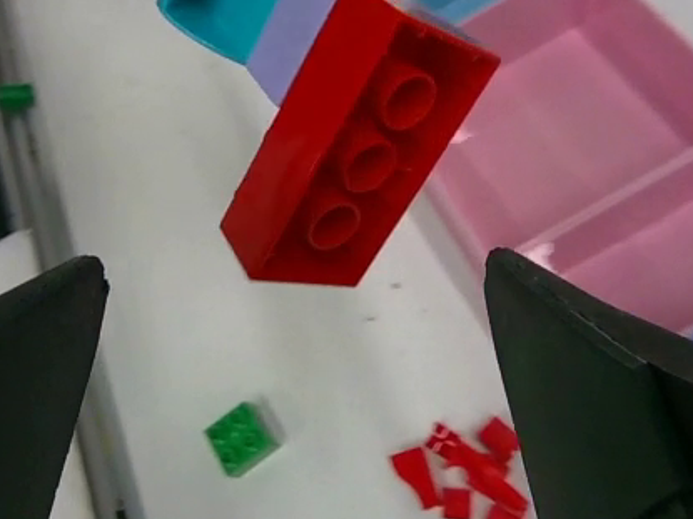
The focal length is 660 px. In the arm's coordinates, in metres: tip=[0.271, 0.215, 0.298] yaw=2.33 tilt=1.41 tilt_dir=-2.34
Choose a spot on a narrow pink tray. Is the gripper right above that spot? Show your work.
Narrow pink tray: pixel (608, 159)
Spot straight below the gripper: (294, 266)
Gap right in the picture: about 0.135 m
Gap up in the picture: about 0.166 m
Picture right, in the arm's axes = (cos(yaw), sin(yaw)) = (cos(2.33), sin(2.33)) = (-0.688, 0.725)
Picture up, in the arm's axes = (-sin(yaw), cos(yaw)) = (-0.725, -0.688)
Move = gap right * picture right + gap up * picture up = 0.135 * (-0.688, 0.725) + 0.166 * (-0.725, -0.688) = (-0.213, -0.016) m
New position = tip + move = (0.271, 0.215) + (-0.213, -0.016) = (0.058, 0.199) m
Length of the move = sqrt((-0.213)^2 + (-0.016)^2) = 0.214 m
Lined up (within 0.02 m)? 0.214 >= 0.02, so no
